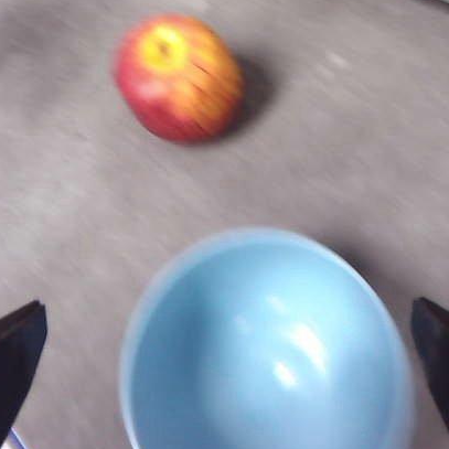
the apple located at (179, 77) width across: 7 centimetres
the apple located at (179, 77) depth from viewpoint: 29 centimetres
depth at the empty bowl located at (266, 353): 26 centimetres
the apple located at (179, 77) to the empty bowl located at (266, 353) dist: 16 centimetres
